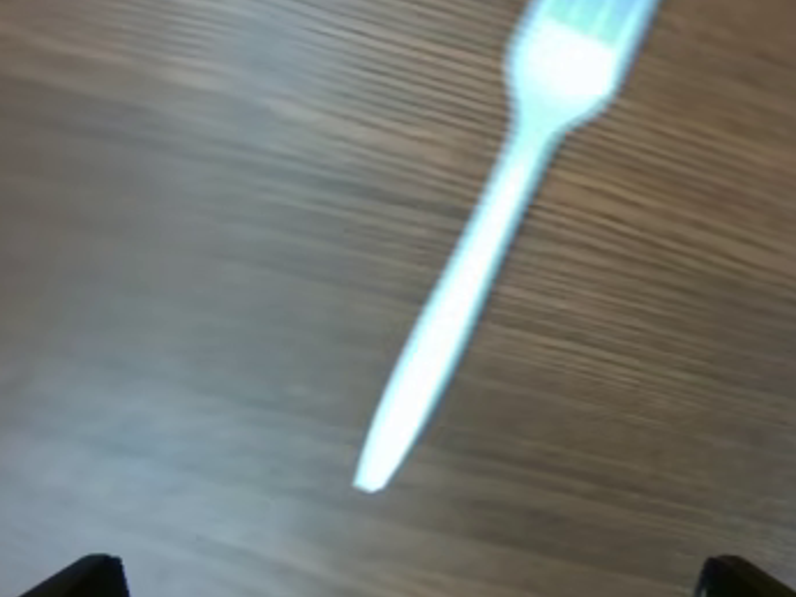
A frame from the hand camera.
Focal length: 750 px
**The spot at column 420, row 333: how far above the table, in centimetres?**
0.0

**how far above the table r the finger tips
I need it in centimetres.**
12.6

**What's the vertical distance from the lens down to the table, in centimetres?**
20.9

